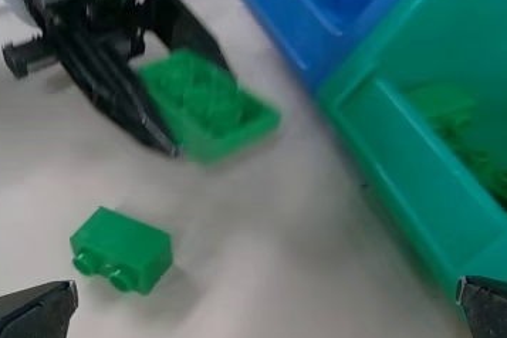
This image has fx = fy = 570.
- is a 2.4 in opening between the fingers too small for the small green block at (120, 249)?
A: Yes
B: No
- B: No
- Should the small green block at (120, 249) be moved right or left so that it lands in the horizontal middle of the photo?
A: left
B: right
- B: right
